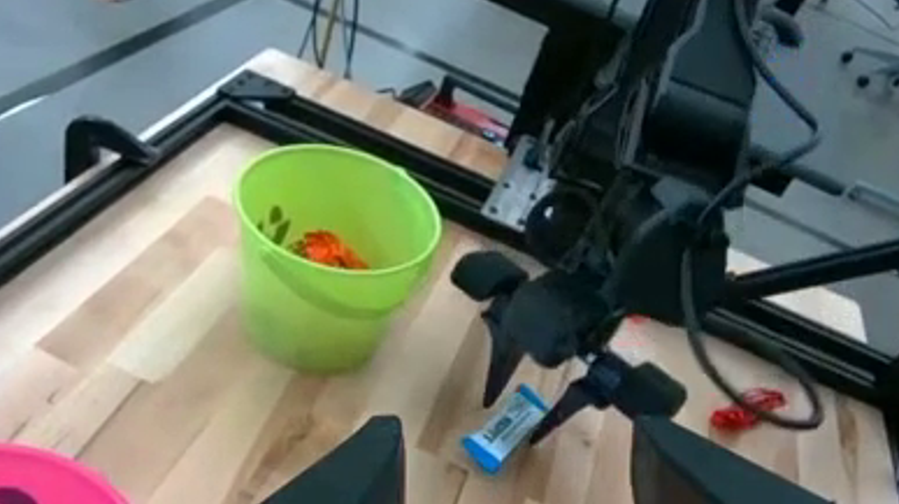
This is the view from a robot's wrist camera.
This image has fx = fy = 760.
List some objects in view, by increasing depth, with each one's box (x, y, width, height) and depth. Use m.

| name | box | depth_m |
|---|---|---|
| green bucket | [235, 144, 206, 228] | 0.513 |
| orange candy wrapper | [290, 230, 79, 39] | 0.570 |
| red candy wrapper | [711, 388, 76, 44] | 0.654 |

